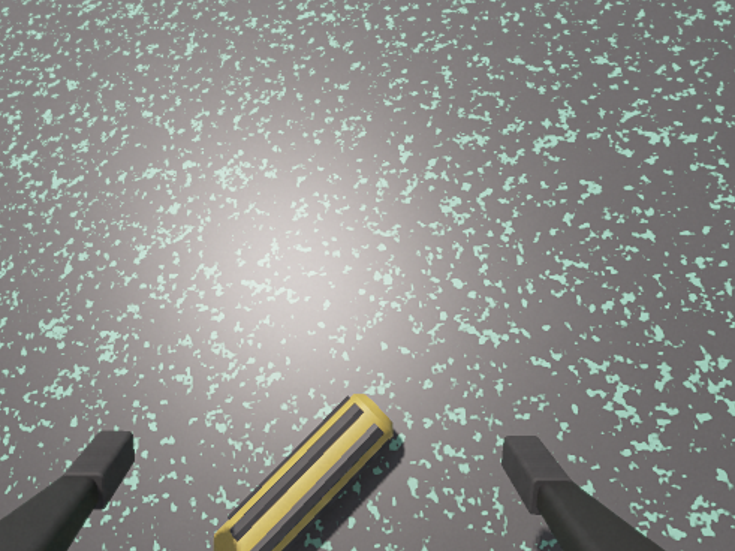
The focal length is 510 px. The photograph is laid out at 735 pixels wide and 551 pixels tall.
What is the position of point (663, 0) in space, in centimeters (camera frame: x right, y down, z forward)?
(15.0, -14.0, 27.1)

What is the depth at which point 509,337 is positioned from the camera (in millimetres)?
211

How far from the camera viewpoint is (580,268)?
0.220m

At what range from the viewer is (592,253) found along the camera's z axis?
22.2 cm

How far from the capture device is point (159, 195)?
0.840 feet

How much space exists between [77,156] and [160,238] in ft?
0.267

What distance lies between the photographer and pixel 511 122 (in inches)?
9.90

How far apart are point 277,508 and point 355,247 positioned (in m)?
0.113

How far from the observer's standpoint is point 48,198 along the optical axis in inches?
10.34

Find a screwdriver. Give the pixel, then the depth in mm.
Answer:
[292, 497], 175 mm

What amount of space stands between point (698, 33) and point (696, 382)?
6.83 inches

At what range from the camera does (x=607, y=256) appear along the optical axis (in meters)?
0.221

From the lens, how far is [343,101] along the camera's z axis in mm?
267

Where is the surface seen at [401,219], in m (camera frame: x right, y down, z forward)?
(0.015, -0.026, 0.237)
